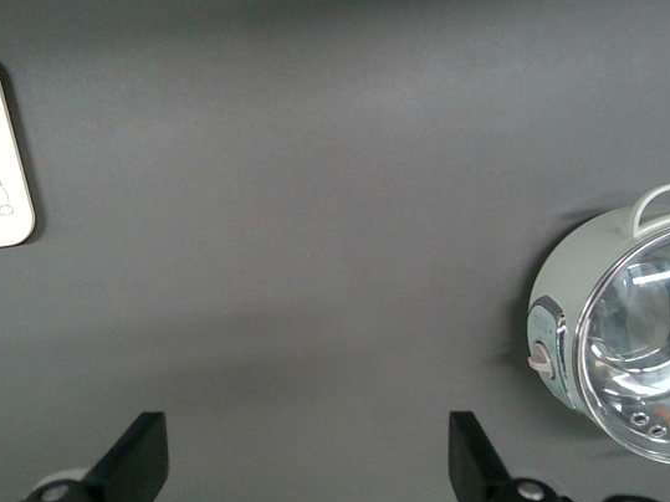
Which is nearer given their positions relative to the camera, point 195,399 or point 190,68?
point 190,68

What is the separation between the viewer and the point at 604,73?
1.752 ft

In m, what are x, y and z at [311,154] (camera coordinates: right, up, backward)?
(-0.027, 0.111, -0.556)

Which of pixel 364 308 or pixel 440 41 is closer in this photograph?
pixel 440 41

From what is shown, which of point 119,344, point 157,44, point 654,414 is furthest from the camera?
point 119,344

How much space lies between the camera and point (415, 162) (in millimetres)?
555

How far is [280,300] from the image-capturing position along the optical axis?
589mm

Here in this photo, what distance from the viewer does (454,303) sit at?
585 millimetres

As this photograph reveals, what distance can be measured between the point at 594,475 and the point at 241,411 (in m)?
0.468

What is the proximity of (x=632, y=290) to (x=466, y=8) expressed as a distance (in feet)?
1.189

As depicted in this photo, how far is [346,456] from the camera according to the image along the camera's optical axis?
0.626m

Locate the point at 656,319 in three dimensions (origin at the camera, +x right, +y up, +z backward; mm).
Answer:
(364, -78, -541)

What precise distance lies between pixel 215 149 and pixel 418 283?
28.7cm

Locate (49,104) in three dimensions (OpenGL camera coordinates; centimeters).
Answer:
(-33.2, 17.0, -55.3)

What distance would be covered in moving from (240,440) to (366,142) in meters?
0.413

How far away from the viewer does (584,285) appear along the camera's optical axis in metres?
0.457

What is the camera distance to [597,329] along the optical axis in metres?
0.539

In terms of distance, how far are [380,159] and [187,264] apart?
0.865ft

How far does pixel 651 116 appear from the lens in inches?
21.27

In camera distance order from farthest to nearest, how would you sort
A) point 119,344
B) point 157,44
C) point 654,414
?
point 119,344
point 157,44
point 654,414

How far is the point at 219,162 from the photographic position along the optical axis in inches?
22.05

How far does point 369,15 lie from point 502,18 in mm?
145
